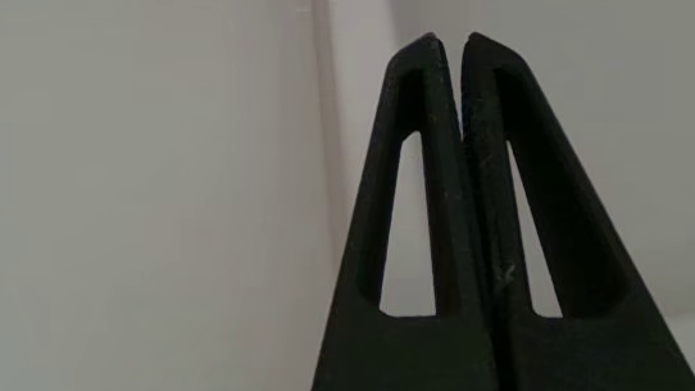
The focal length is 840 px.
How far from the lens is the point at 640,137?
0.314 metres

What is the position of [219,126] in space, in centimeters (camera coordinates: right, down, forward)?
(-4.1, -2.3, 26.8)

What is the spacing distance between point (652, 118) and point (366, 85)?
20.2 cm

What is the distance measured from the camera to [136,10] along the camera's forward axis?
0.301 meters

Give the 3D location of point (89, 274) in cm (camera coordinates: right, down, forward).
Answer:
(-7.3, 2.2, 24.1)

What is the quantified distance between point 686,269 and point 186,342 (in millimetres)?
170

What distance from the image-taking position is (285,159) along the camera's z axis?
259 mm

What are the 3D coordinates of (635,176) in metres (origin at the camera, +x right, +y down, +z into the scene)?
(0.108, -0.007, 0.304)

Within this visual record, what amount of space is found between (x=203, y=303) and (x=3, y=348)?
0.054 m

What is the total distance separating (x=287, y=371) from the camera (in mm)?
223

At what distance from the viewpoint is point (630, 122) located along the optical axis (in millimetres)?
318

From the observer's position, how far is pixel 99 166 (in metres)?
0.262

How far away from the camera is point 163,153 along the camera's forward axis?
10.36 inches

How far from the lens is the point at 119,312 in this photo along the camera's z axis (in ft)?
0.769

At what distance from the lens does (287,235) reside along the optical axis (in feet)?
0.802
